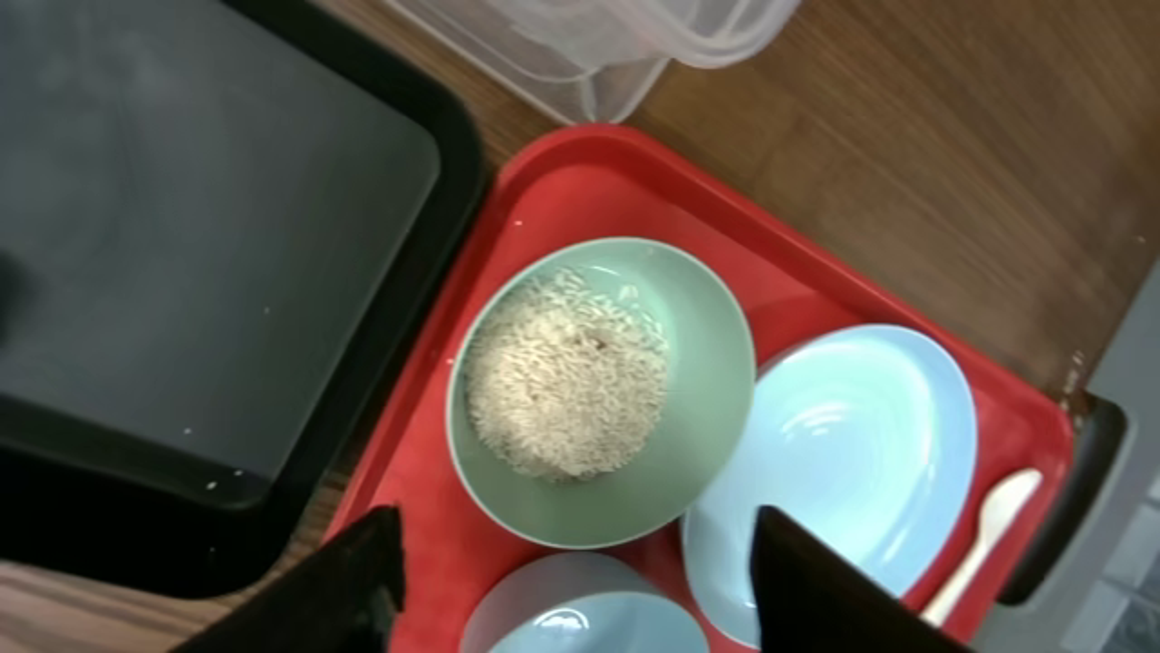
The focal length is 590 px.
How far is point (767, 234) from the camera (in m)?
0.257
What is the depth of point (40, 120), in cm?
17.8
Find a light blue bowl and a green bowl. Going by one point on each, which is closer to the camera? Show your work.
Light blue bowl: pixel (856, 450), depth ~ 31.8 cm
Green bowl: pixel (593, 514), depth ~ 24.3 cm
Comparison: 24.3 < 31.8
Closer to the camera: green bowl
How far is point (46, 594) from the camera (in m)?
0.215
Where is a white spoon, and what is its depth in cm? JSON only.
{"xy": [1008, 496], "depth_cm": 36.5}
